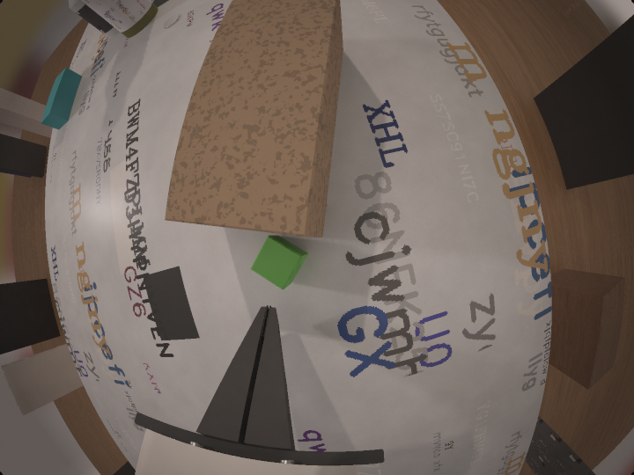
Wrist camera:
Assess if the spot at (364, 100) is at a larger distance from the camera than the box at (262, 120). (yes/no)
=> Yes.
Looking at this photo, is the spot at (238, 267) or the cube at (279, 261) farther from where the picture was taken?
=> Checking the spot at (238, 267) against the cube at (279, 261), the farther from the camera turns out to be the spot at (238, 267).
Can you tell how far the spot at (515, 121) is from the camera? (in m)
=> The depth of the spot at (515, 121) is 0.877 m.
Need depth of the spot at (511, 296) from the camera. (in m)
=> The camera is separated from the spot at (511, 296) by 0.124 m.
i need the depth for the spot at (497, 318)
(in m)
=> The camera's distance to the spot at (497, 318) comes out to 0.126 m.
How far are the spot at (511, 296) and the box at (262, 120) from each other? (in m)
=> Straight-line distance, the spot at (511, 296) to the box at (262, 120): 0.177 m.
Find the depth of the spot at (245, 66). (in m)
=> The spot at (245, 66) appears at a camera distance of 0.087 m.
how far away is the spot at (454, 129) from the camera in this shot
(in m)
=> The image puts the spot at (454, 129) at a depth of 0.130 m.
